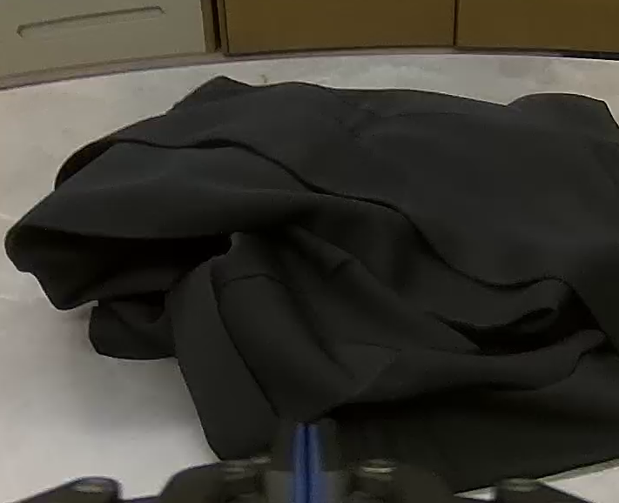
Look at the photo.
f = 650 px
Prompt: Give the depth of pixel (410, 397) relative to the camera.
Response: Roughly 0.24 meters

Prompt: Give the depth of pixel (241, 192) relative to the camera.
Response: Roughly 0.28 meters

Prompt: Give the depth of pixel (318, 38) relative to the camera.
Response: Roughly 1.48 meters

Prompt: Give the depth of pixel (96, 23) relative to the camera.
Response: Roughly 1.47 meters

